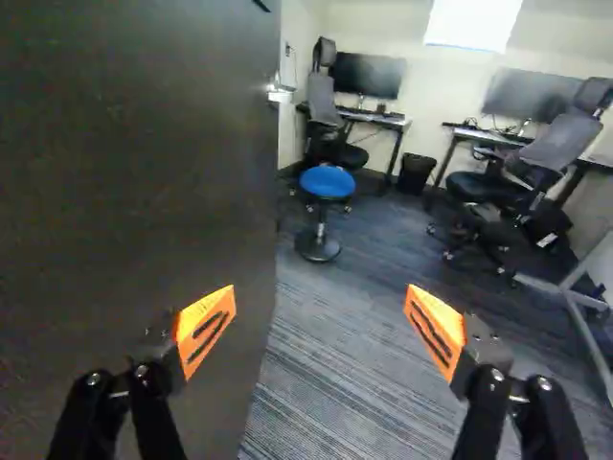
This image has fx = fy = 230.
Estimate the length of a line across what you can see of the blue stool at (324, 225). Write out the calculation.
Real size: about 60.4 cm
Edges: (322, 262), (328, 165)
Apparent size = sqrt((328 - 322)^2 + (262 - 165)^2) = 97 px
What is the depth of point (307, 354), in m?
1.04
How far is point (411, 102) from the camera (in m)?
2.45
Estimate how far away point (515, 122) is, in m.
2.11
